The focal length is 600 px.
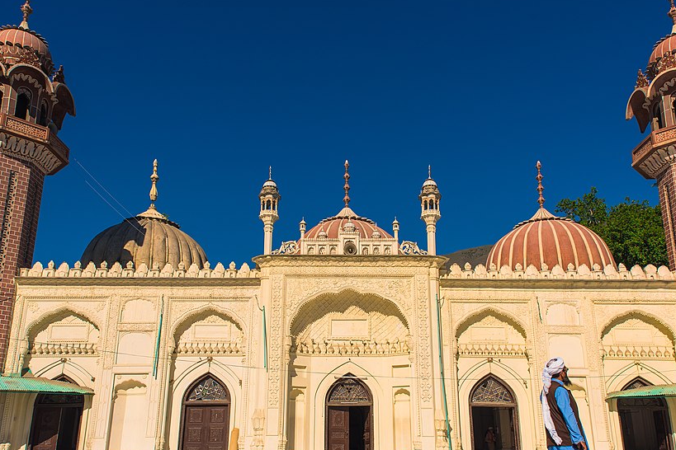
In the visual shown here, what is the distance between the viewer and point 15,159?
2141 centimetres

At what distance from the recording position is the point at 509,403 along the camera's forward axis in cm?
1979

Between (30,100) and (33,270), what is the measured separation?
258 inches

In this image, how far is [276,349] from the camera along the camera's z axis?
19.5 meters

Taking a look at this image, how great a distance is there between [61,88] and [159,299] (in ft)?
31.1

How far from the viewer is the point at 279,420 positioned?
18.6 m

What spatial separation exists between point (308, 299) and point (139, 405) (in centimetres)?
644

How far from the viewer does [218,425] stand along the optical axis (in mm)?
19568

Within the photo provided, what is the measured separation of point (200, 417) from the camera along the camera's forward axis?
19687mm

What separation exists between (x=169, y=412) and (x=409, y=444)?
791cm

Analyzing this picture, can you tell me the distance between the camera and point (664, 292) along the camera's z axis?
20.2 meters

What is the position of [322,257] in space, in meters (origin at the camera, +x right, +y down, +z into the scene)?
(-0.53, 1.12, 20.50)

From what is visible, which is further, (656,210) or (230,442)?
(656,210)

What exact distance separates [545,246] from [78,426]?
62.9 feet

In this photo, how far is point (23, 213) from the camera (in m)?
21.0

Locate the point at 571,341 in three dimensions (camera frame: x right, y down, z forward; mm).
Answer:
(7840, 3925, 19943)

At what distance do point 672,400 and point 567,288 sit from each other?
4794 mm

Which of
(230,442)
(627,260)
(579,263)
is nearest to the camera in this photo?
(230,442)

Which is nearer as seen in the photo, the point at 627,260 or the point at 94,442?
the point at 94,442

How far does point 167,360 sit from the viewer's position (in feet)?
65.1

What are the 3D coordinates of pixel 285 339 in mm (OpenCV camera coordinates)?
(-1724, 3773, 19629)

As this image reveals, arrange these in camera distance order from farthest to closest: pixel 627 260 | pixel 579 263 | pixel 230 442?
pixel 627 260 → pixel 579 263 → pixel 230 442
